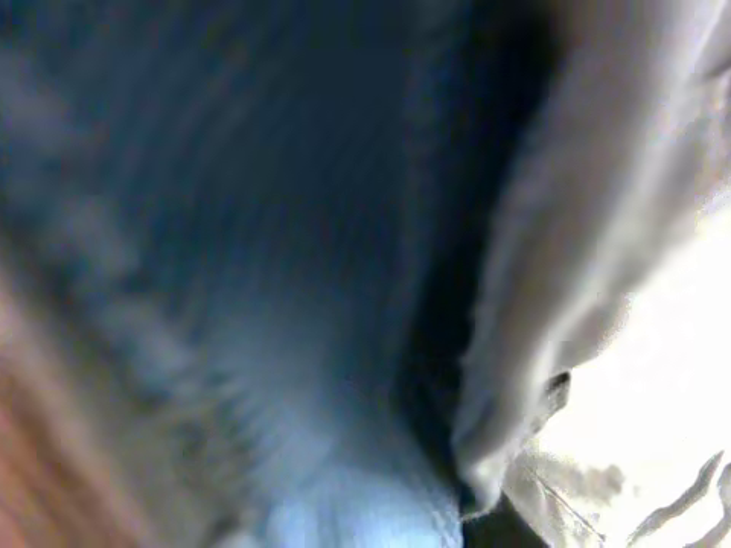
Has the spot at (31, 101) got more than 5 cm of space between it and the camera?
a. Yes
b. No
a

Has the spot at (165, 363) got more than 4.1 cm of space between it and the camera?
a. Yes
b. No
a

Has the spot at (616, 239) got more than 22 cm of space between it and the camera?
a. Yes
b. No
b

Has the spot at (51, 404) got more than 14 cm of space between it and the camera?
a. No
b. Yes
a

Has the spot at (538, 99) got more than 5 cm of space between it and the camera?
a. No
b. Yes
b

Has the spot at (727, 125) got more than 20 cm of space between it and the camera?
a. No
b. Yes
a

